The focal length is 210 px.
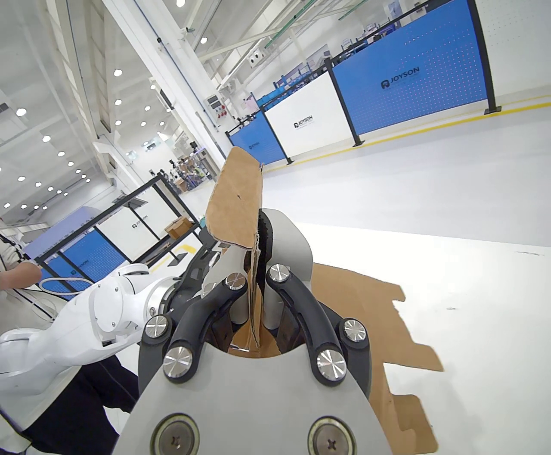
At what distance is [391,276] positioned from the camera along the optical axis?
1.220 ft

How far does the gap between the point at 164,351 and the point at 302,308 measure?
0.156 ft

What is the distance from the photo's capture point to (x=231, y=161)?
0.352ft

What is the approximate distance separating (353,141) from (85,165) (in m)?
6.277

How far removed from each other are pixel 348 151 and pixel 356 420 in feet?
10.749

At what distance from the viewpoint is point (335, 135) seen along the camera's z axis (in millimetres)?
2981

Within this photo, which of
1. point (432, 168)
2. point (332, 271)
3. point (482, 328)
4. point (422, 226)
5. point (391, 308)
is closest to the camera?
point (482, 328)

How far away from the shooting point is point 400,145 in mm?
2224

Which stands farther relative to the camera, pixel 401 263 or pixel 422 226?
pixel 422 226

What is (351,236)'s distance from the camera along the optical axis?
0.514m

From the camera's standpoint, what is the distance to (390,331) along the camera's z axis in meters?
0.303

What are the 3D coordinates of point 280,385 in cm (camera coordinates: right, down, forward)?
(0.4, 4.4, 5.3)

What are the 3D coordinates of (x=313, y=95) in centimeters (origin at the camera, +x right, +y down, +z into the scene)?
(66.6, -166.0, 281.1)

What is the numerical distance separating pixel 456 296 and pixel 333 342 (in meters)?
0.357

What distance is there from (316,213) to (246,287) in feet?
6.831

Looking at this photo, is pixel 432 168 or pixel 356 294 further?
pixel 432 168

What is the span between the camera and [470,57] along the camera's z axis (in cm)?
161.1

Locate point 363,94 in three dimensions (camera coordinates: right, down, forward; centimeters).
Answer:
(116.4, -143.5, 236.6)

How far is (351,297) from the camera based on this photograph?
38.4cm

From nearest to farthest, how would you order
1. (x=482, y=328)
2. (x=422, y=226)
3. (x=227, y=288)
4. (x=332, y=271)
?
(x=227, y=288), (x=482, y=328), (x=332, y=271), (x=422, y=226)

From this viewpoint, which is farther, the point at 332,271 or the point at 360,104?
the point at 360,104

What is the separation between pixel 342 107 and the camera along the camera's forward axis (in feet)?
8.562

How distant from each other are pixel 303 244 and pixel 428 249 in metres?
0.391
